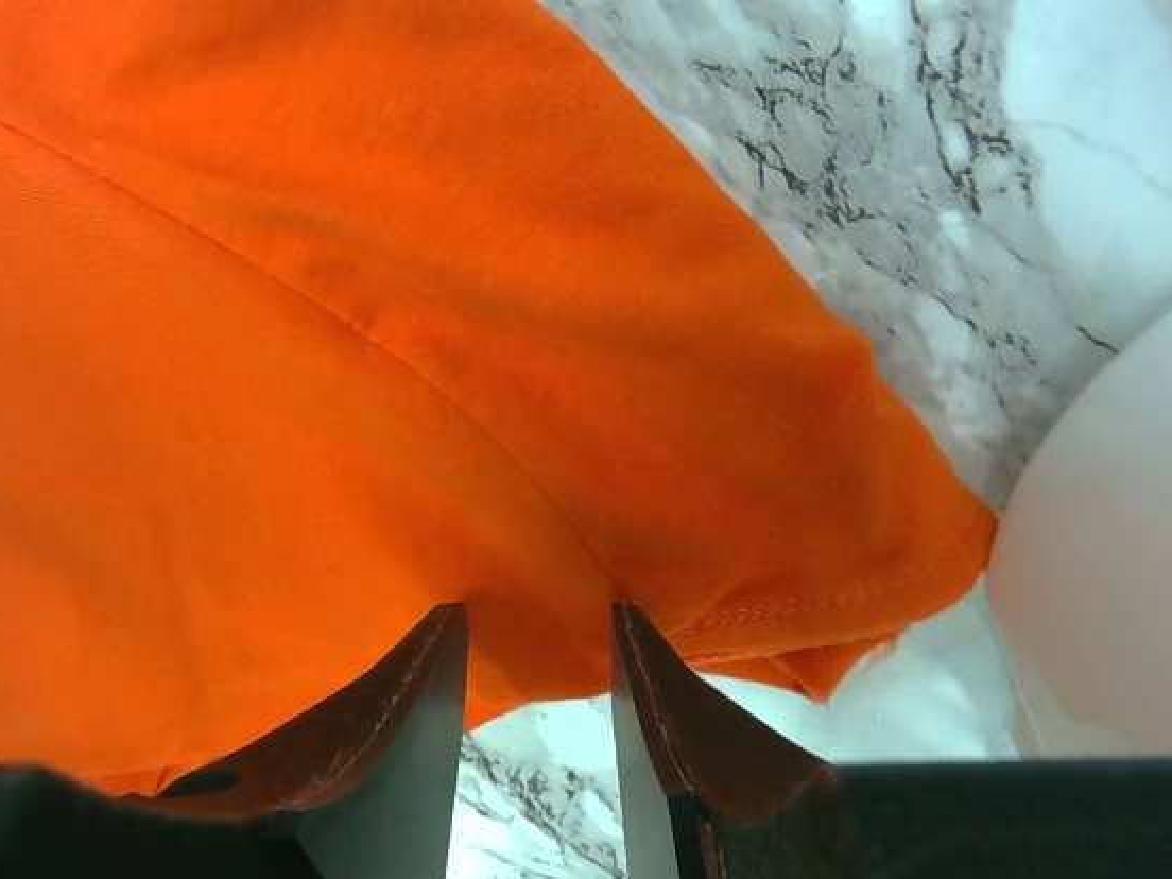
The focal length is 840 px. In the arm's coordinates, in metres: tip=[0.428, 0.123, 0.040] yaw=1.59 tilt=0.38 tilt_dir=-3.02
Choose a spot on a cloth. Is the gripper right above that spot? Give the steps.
Cloth: pixel (313, 323)
Where the gripper would land: (541, 580)
Error right in the image ~ -0.037 m
Error up in the image ~ 0.051 m
Image right, in the arm's axes = (cos(yaw), sin(yaw)) = (cos(1.59), sin(1.59)) = (-0.019, 1.000)
Image up, in the arm's axes = (-sin(yaw), cos(yaw)) = (-1.000, -0.019)
Move = error right * image right + error up * image up = -0.037 * (-0.019, 1.000) + 0.051 * (-1.000, -0.019) = (-0.050, -0.038) m
Target = tip + move = (0.428, 0.123) + (-0.050, -0.038) = (0.378, 0.085) m
Length of the move = sqrt((-0.050)**2 + (-0.038)**2) = 0.063 m
Lined up (within 0.02 m)? 0.063 >= 0.02, so no
